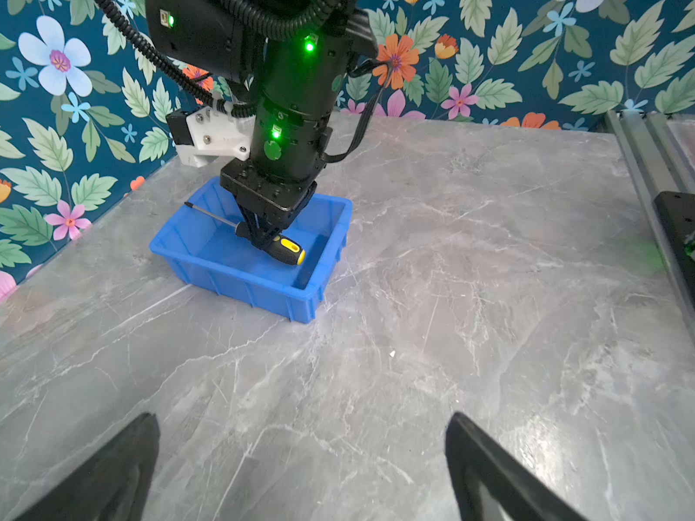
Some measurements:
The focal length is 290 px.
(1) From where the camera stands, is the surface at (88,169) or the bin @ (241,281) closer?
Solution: the bin @ (241,281)
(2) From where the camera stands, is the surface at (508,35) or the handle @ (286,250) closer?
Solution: the handle @ (286,250)
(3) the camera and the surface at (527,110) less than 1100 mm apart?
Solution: Yes.
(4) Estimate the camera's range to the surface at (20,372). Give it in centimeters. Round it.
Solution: The surface at (20,372) sits about 27 cm away.
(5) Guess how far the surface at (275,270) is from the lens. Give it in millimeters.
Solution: Roughly 355 mm from the viewpoint.
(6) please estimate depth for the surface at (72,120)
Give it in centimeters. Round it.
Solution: About 39 cm.
